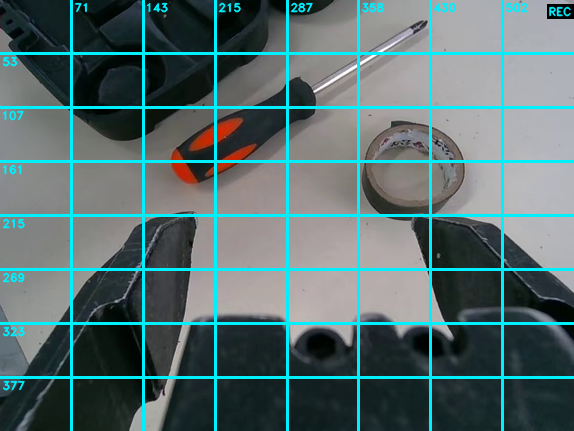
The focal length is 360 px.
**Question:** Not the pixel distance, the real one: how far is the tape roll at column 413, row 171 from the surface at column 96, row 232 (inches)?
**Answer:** Close to 7 inches.

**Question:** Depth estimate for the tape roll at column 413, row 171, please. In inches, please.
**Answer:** Somewhere near 8 inches.

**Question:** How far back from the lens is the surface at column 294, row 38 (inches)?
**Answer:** Its depth is about 10 inches.

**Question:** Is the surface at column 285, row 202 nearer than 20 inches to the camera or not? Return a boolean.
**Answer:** True

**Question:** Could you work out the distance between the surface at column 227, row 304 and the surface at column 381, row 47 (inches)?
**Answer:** About 8 inches, straight-line.

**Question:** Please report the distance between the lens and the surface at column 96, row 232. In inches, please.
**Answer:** Maybe 8 inches.

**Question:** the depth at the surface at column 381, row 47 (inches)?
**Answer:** The camera is 9 inches from the surface at column 381, row 47.

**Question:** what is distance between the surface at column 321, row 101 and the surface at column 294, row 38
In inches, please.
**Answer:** They're about 2 inches apart.

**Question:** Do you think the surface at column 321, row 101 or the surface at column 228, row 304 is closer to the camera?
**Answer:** The surface at column 228, row 304 is closer to the camera.

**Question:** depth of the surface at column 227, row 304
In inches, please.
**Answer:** I'd say 7 inches.

